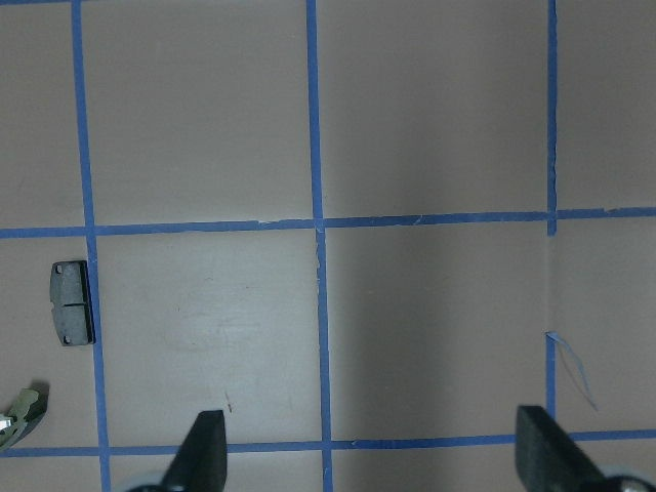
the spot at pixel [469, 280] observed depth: 49.9 cm
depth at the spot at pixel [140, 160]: 49.2 cm
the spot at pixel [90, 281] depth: 50.0 cm
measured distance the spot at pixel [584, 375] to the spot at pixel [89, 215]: 54.9 cm
